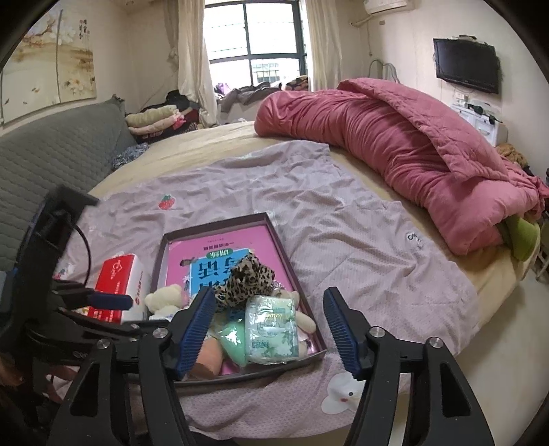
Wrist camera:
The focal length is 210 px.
Pixel [405, 92] or pixel [343, 83], which one's closer?
Answer:
Pixel [405, 92]
From where this photo was taken, how far away is pixel [108, 166]?
Answer:
About 112.9 cm
What's the depth to pixel [292, 75]?
Answer:
About 296.2 cm
what depth is pixel [138, 191] at
Answer:
About 65.4 cm
